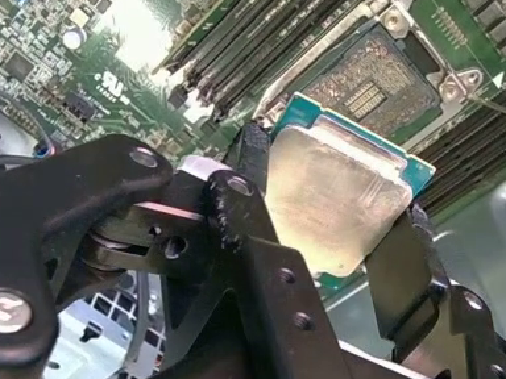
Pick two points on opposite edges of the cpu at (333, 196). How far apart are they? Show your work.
Actual size ≈ 4.0 cm
Opposite edges: (269, 159), (388, 228)
Apparent size = √((388 - 269)² + (228 - 159)²) = 138 px
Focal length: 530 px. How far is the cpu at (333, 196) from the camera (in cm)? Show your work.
Distance from the camera = focal length · actual size / apparent size = 530 · 4.0 / 138 = 15.4 cm
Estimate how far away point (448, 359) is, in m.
0.10
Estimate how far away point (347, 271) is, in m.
0.16
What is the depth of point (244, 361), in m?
0.07
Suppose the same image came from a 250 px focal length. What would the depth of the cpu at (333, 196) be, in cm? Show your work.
Distance from the camera = focal length · actual size / apparent size = 250 · 4.0 / 138 = 7.2 cm
